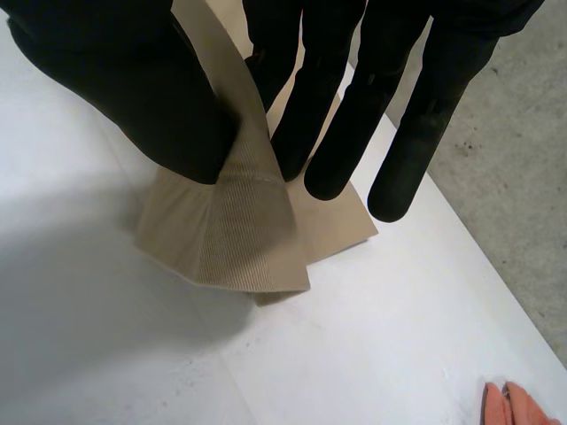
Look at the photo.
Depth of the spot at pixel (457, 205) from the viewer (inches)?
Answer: Roughly 23.5 inches.
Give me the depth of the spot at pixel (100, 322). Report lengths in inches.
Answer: 5.2 inches.
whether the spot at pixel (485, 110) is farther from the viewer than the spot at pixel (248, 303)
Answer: Yep.
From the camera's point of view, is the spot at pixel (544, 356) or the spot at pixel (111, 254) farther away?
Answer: I think the spot at pixel (544, 356).
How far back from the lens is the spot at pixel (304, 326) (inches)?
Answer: The camera is 7.9 inches from the spot at pixel (304, 326).
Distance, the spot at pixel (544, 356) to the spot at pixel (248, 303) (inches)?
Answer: Looks like 21.2 inches.
